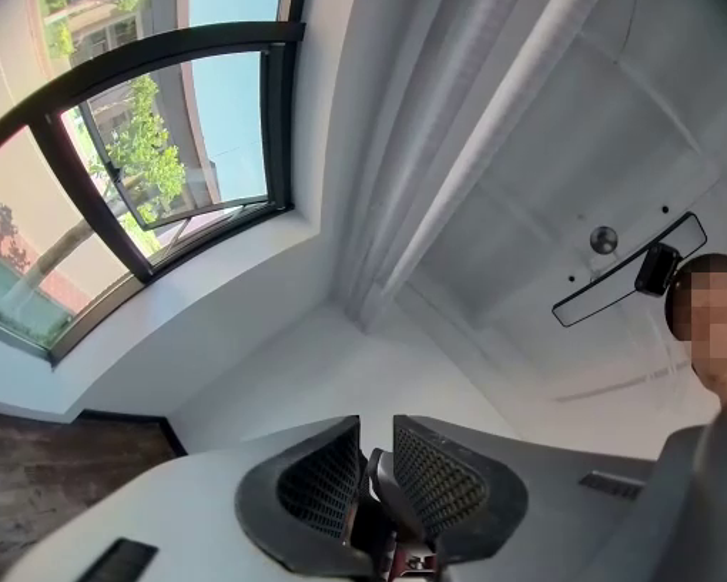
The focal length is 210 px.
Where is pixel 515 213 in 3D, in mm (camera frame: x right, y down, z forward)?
(1301, -708, 1600)

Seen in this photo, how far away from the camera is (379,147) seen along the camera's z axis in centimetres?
87.5

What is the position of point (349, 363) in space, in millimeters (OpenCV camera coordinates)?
(-124, 637, 1842)

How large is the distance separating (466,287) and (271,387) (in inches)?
90.16

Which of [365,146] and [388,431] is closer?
[365,146]

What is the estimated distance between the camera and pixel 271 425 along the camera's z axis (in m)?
1.450

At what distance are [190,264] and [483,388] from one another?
270.6 cm

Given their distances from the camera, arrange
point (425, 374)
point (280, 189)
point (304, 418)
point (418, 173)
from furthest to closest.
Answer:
1. point (425, 374)
2. point (304, 418)
3. point (280, 189)
4. point (418, 173)

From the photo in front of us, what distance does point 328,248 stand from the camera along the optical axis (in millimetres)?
1390

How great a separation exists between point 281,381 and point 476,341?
213.9cm

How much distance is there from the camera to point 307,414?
1.554 metres

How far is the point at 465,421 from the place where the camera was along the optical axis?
5.694 feet

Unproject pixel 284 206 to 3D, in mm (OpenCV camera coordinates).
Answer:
(-452, -490, 1183)

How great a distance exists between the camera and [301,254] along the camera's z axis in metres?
1.215

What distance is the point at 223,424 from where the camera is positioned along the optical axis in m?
1.362

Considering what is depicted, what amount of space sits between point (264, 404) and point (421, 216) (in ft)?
5.682

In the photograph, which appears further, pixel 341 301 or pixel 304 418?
pixel 341 301

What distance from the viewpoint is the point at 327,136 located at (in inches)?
29.16

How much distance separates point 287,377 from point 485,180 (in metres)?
2.375

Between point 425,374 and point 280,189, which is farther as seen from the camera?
point 425,374

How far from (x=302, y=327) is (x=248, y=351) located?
513 mm

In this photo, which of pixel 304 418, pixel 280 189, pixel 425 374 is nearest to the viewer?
pixel 280 189

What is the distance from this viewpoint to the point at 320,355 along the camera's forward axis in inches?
71.60
